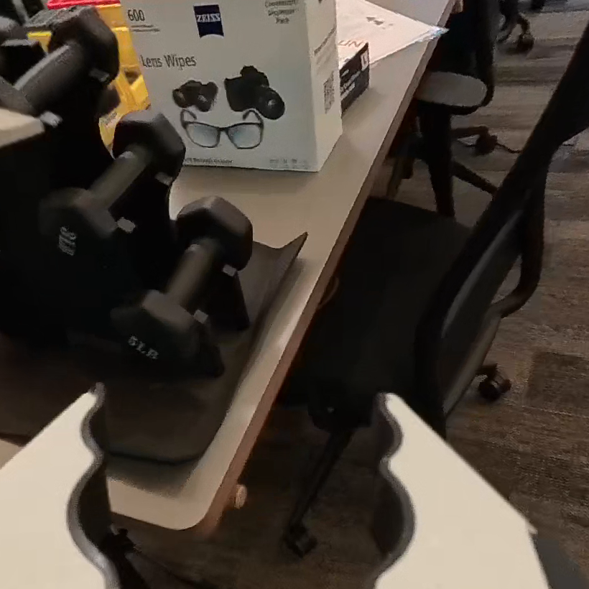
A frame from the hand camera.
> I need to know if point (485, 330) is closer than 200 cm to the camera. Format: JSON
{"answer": true}
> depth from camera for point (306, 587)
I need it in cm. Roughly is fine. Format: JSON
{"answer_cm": 113}
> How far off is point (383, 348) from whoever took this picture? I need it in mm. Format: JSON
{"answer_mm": 986}
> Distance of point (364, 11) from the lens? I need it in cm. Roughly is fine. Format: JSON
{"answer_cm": 125}
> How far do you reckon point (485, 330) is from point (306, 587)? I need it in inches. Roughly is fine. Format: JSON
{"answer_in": 25}
